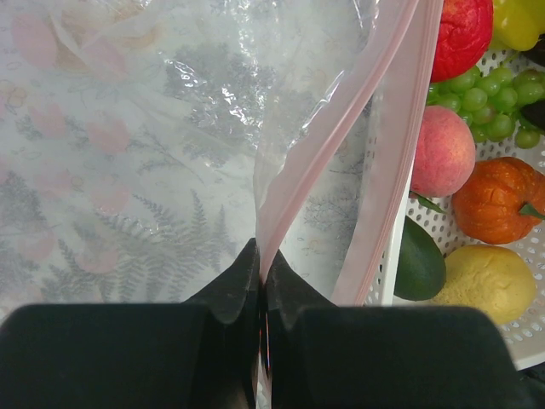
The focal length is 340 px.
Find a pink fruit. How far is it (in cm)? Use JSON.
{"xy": [445, 146], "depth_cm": 23.0}
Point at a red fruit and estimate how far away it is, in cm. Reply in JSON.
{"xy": [464, 38], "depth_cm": 22.4}
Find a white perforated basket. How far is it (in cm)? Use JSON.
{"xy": [523, 334], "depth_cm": 32.5}
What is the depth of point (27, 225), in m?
0.237
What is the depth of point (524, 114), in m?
0.286
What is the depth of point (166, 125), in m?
0.247
